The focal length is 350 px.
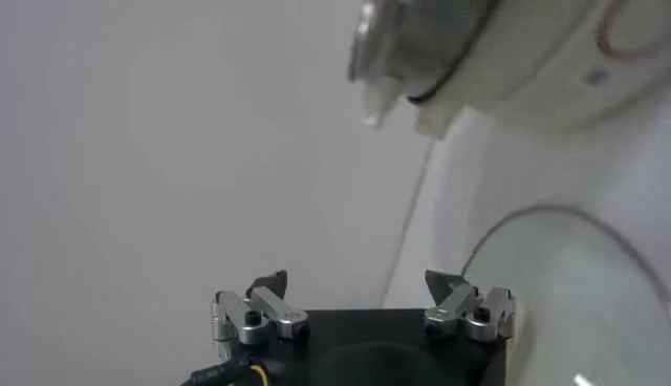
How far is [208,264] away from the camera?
2.336 feet

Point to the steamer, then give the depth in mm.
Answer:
(440,42), 241 mm

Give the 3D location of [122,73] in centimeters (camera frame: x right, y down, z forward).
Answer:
(-40.2, -22.6, 63.2)

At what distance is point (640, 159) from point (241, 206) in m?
0.61

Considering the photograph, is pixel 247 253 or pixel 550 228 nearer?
pixel 550 228

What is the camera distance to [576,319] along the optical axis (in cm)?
27.9

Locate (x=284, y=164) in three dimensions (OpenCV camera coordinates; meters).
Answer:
(-0.107, -0.064, 0.684)

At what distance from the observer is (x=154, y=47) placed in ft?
2.06

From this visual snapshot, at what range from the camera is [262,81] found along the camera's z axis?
65.1 centimetres

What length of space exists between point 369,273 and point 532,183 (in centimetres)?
44.0

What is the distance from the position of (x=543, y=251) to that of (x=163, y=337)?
747 mm

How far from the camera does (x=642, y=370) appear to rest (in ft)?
0.74

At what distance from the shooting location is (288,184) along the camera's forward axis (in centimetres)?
69.3

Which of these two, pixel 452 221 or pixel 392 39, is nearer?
pixel 392 39

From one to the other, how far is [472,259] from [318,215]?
0.34 meters

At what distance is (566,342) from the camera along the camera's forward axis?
0.926 ft

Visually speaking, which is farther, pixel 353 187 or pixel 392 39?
pixel 353 187

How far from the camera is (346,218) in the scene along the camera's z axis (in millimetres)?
716
